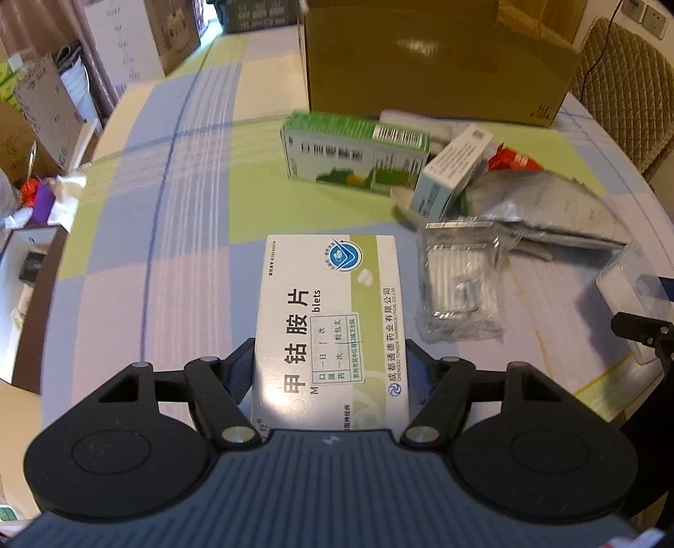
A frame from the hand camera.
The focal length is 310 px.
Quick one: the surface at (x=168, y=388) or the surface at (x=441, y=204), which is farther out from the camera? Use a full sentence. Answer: Of the two, the surface at (x=441, y=204) and the surface at (x=168, y=388), the farther is the surface at (x=441, y=204).
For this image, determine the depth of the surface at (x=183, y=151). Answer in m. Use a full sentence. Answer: Measured from the camera, the surface at (x=183, y=151) is 0.299 m away.
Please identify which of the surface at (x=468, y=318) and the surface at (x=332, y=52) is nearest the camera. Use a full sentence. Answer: Out of the surface at (x=468, y=318) and the surface at (x=332, y=52), closest to the camera is the surface at (x=468, y=318).
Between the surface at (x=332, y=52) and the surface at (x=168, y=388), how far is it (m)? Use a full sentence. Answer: The surface at (x=332, y=52) lies at a distance from the surface at (x=168, y=388) of about 0.287 m.
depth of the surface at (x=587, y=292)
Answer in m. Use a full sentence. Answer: The camera's distance to the surface at (x=587, y=292) comes out to 0.213 m.
